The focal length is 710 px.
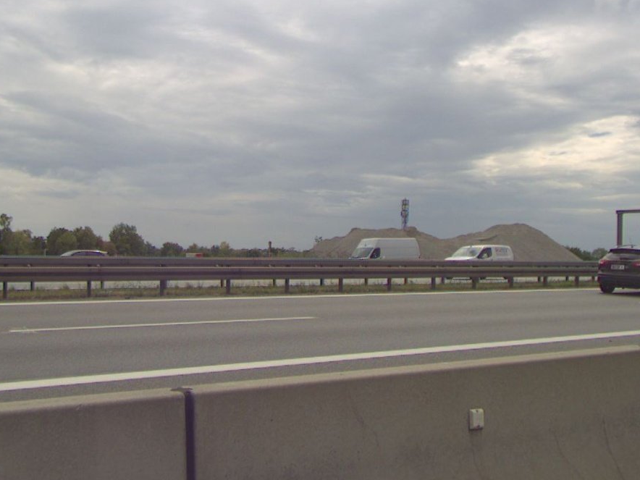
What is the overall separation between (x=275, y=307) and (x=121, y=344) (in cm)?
572

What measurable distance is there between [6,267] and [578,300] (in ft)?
46.5

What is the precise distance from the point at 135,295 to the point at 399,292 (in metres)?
7.16

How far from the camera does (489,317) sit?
14.2 metres

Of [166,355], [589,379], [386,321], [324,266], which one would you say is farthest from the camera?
[324,266]

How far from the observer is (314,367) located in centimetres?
816

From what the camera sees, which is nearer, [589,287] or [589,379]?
[589,379]

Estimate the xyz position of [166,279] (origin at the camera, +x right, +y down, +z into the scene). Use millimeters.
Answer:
(-4482, 1092, 20408)

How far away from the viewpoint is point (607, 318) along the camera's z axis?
15.3 metres

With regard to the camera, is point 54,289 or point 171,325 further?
point 54,289

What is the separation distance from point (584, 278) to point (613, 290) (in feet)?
2.71

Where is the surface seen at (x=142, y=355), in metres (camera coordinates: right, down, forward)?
(-2.15, 1.35, 8.47)

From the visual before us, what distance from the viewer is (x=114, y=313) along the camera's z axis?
12.2 meters

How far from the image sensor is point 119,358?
793 centimetres

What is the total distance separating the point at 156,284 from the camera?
689 inches

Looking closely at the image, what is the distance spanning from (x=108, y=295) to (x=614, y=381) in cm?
1238

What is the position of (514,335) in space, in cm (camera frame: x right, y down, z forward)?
(298, 144, 1192)

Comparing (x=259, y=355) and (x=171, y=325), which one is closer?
(x=259, y=355)

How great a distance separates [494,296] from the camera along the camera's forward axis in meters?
19.5

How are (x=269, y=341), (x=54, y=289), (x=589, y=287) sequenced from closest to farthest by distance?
(x=269, y=341)
(x=54, y=289)
(x=589, y=287)

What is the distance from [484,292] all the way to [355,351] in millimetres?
12432

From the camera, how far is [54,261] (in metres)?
15.4

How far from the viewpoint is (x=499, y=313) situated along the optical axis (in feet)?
49.5
